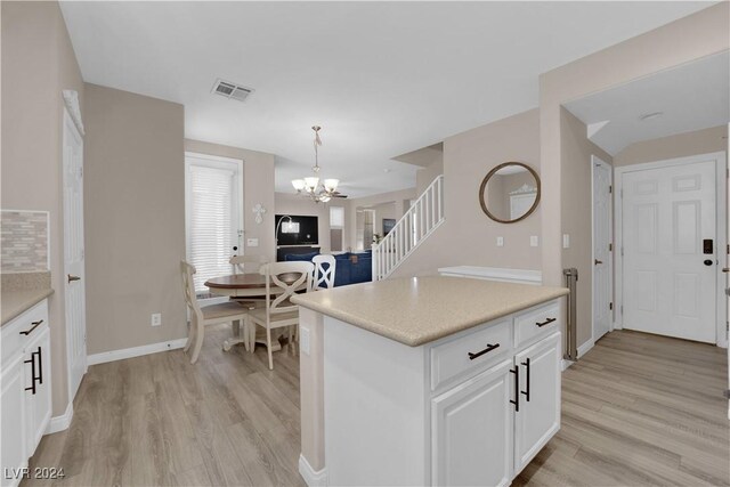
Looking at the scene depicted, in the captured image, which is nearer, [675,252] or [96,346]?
[96,346]

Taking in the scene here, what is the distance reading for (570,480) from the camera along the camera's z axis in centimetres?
156

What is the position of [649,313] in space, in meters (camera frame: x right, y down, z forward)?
(3.42, 0.84, 3.84)

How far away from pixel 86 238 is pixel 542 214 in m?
4.15

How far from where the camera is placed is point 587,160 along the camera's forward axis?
3.28 metres

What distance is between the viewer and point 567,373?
9.14ft

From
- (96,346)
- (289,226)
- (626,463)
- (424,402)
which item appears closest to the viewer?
(424,402)

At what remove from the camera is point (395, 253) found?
215 inches

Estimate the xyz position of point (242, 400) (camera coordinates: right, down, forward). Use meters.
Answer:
(-0.89, 1.14, 2.31)

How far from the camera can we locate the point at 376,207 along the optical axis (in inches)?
432

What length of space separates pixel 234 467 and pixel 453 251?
353cm

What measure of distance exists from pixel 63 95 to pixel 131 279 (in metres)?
1.74

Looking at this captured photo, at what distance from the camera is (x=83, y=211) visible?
2887 millimetres

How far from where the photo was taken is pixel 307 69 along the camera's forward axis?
2.73 metres

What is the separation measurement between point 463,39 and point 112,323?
155 inches

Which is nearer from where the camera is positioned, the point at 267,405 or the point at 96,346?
the point at 267,405

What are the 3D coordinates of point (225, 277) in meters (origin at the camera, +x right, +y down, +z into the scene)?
(-1.59, 0.39, 3.63)

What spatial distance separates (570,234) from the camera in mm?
2938

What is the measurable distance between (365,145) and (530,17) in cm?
301

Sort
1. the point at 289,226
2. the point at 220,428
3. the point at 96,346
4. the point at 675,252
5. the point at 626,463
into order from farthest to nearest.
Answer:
1. the point at 289,226
2. the point at 675,252
3. the point at 96,346
4. the point at 220,428
5. the point at 626,463

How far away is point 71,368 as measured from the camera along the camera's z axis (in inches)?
88.1

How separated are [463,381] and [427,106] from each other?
314cm
